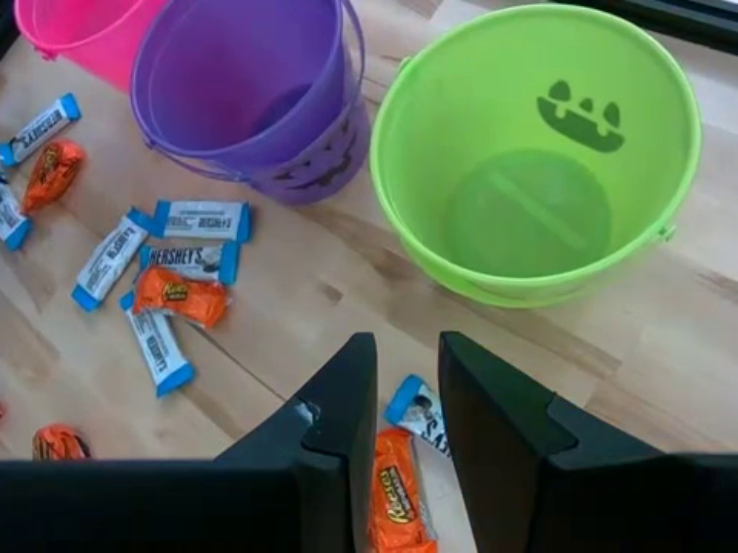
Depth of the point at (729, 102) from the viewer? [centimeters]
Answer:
Approximately 31.8 centimeters.
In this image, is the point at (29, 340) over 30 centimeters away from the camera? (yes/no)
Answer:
yes
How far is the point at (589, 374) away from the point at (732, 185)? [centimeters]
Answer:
Roughly 14.6 centimeters in a straight line.
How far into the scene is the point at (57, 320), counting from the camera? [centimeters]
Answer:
Depth: 43.8 centimeters.
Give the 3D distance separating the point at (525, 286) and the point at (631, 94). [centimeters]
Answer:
Approximately 12.3 centimeters.
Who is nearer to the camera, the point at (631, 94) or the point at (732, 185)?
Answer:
Should be the point at (631, 94).
